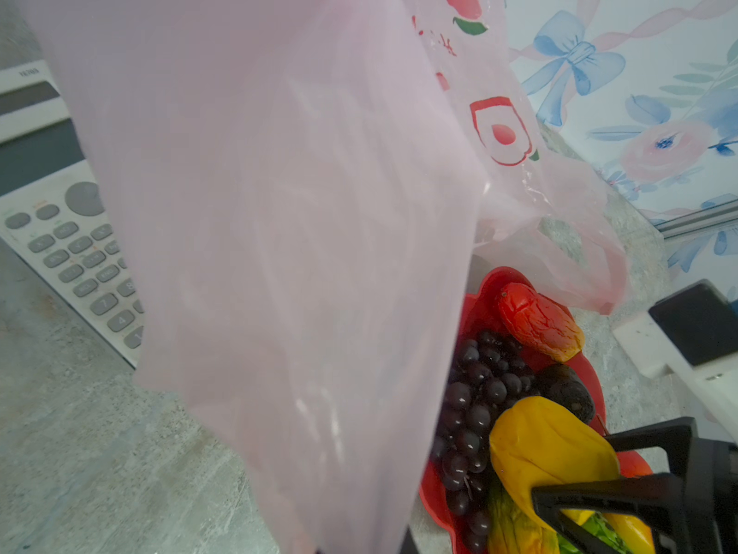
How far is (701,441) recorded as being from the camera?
0.167 metres

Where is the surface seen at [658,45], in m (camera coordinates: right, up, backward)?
(0.389, 0.290, -0.421)

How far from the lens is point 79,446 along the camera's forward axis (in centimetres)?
15.9

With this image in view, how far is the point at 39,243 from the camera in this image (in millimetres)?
158

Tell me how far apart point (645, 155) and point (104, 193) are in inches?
30.73

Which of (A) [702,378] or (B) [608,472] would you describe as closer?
(A) [702,378]

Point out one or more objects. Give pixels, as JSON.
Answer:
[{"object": "plastic bag", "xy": [294, 240]}]

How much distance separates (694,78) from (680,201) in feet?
0.988

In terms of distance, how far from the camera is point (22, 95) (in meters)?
0.169

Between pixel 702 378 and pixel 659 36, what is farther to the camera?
pixel 659 36

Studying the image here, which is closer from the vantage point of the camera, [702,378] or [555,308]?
[702,378]

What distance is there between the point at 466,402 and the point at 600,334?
0.351 m

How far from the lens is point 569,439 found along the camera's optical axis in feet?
0.646

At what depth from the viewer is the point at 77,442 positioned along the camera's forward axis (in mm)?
159

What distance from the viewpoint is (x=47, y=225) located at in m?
0.161

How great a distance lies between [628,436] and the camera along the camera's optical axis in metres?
0.203

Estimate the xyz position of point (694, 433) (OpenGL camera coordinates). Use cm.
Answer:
(19.8, -8.9, -18.5)

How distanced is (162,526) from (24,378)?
0.101 meters
